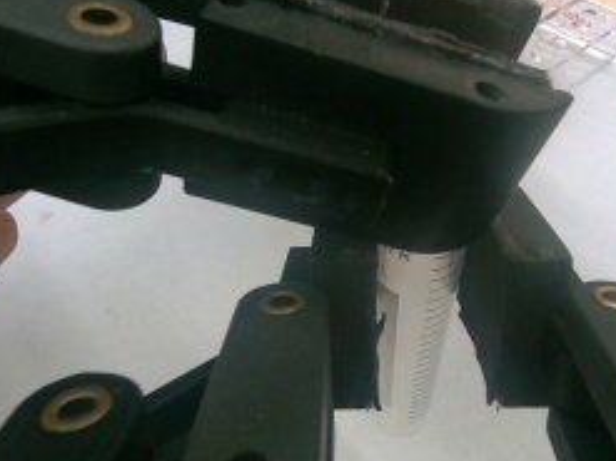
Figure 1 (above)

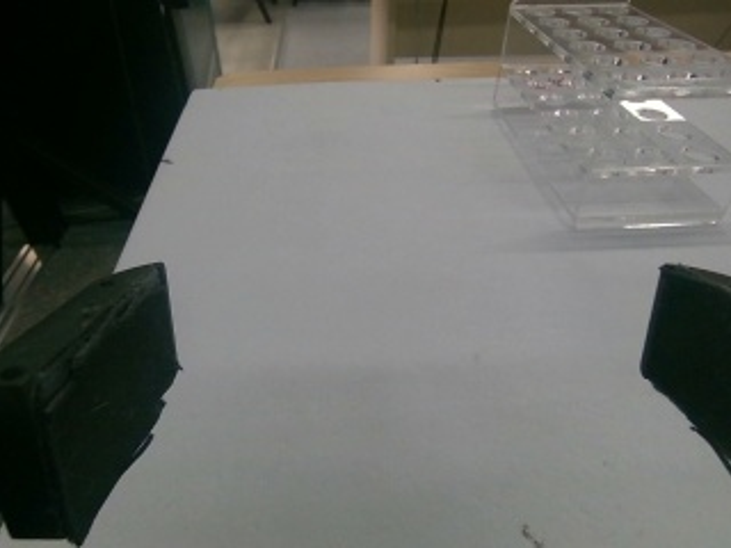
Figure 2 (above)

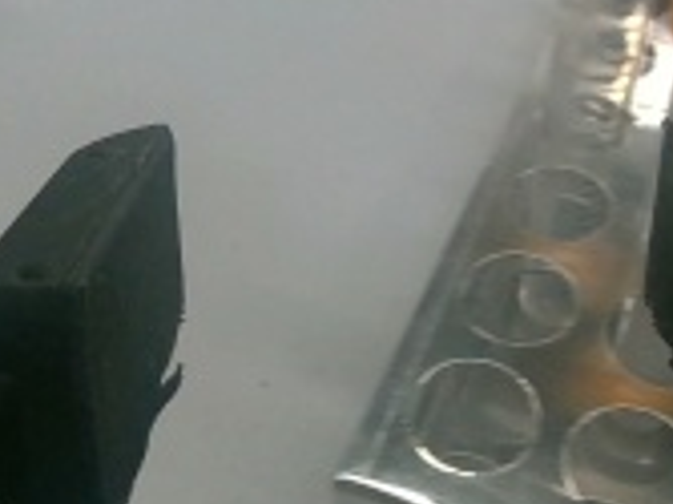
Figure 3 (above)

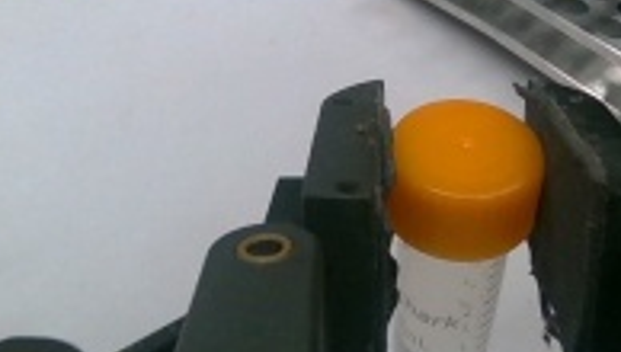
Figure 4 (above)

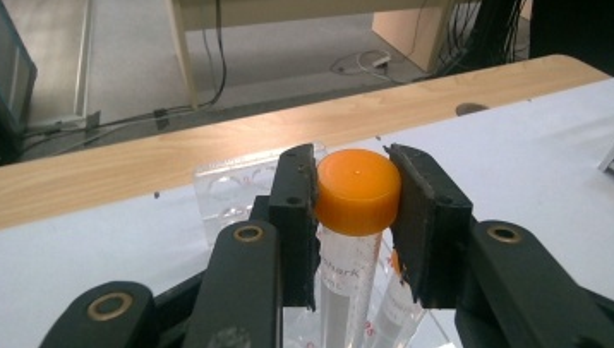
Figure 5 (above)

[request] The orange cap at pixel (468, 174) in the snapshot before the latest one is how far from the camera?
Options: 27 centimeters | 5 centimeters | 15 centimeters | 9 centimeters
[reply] 9 centimeters
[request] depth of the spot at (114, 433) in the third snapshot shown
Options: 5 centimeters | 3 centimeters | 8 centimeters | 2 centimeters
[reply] 8 centimeters
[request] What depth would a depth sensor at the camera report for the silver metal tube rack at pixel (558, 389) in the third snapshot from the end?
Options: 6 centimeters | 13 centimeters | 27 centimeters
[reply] 13 centimeters
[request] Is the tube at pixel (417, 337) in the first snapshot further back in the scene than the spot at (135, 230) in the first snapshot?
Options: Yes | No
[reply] No
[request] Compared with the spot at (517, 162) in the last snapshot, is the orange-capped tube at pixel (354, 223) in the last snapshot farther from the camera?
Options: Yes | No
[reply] No
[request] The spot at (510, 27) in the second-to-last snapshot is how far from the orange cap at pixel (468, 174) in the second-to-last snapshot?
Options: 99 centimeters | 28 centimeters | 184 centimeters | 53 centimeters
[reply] 28 centimeters
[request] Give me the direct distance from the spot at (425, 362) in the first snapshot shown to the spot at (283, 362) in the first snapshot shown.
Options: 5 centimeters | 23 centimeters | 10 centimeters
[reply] 5 centimeters
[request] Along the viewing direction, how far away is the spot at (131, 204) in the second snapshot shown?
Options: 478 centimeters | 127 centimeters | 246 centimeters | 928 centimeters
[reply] 127 centimeters
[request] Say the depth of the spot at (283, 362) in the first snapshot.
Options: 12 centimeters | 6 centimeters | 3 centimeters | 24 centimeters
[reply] 6 centimeters
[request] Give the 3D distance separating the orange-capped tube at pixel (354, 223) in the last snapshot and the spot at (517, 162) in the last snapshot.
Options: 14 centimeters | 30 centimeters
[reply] 30 centimeters
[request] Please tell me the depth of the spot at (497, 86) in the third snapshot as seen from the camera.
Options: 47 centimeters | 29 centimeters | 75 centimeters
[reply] 29 centimeters
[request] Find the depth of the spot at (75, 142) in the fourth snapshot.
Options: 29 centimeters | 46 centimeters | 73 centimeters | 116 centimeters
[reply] 29 centimeters
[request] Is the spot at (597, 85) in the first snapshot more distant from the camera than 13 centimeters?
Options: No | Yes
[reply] Yes
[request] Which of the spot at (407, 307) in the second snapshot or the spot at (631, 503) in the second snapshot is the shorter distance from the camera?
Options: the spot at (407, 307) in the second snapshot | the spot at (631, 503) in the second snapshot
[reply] the spot at (631, 503) in the second snapshot
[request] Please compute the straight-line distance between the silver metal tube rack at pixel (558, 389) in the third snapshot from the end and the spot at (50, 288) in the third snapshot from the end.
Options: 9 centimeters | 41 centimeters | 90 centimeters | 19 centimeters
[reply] 9 centimeters
